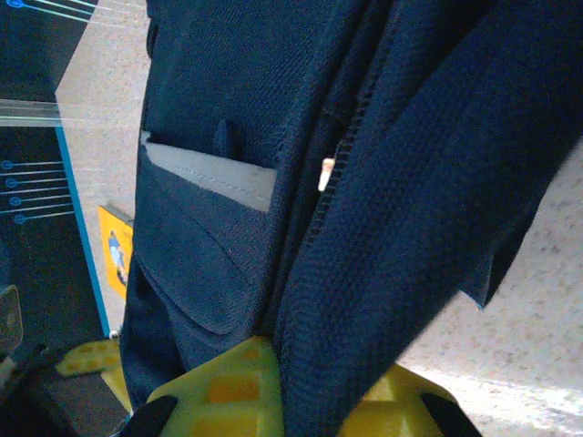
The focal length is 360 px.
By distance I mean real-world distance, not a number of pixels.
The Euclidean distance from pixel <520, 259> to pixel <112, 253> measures 56.3 cm.
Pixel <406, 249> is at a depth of 6.1 cm.
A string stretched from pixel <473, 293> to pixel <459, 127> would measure 15.5 cm.
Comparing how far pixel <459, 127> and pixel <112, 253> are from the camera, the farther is pixel <112, 253>.
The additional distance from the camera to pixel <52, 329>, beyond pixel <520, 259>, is 53.1 cm.
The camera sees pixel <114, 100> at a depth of 49.8 cm.
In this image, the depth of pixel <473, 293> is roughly 18.9 cm.
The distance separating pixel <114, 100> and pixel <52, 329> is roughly 49.7 cm.
